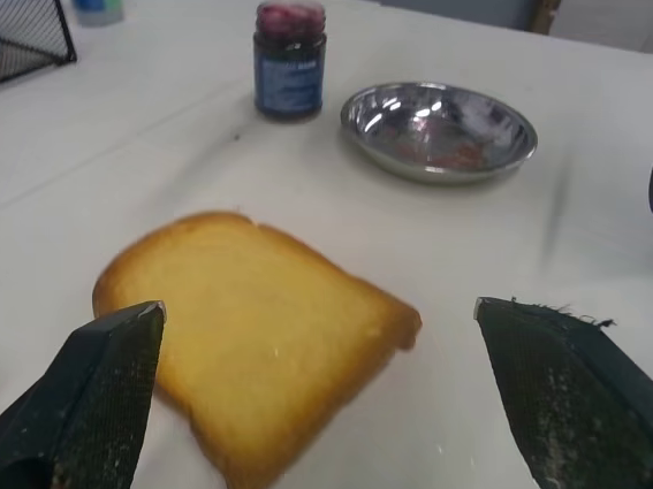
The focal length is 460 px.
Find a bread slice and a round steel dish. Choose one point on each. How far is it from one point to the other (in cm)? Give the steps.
Bread slice: at (275, 335), depth ≈ 19.6 cm
Round steel dish: at (428, 132), depth ≈ 35.7 cm
Offset in the image plane ≈ 18.2 cm
Depth offset = 35.7 - 19.6 = 16.1 cm
Straight-line distance = √(offset in the image plane² + depth offset²) = √(18.2² + 16.1²) = 24.3 cm
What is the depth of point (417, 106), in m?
0.370
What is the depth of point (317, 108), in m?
0.370
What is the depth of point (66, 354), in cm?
7.2
